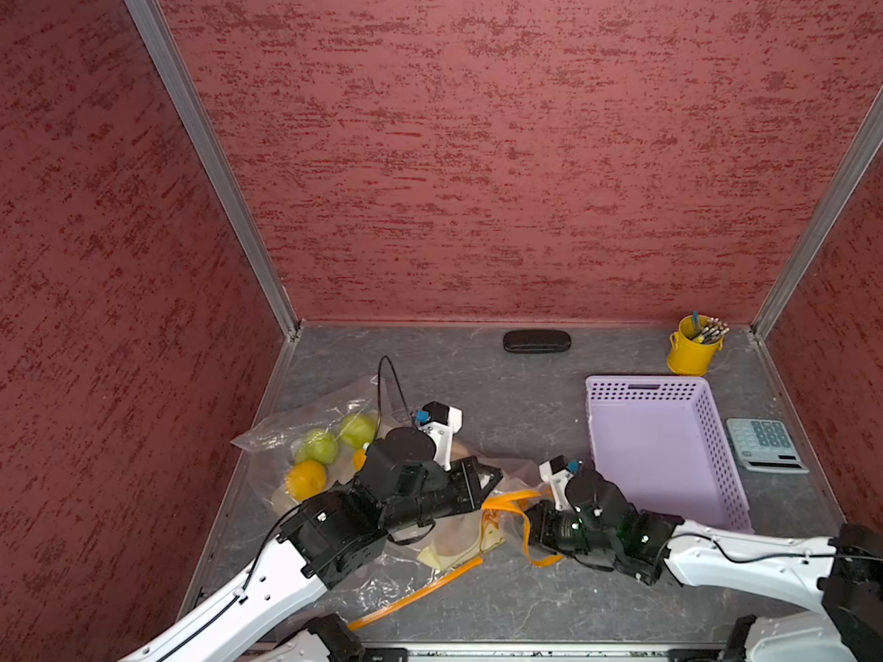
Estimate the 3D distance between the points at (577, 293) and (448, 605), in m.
0.73
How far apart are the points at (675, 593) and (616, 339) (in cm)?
59.0
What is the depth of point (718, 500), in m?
0.94
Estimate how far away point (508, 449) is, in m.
1.03
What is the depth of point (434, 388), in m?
1.11
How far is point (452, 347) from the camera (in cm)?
118.9
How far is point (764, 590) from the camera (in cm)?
51.6
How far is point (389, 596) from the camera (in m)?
0.82
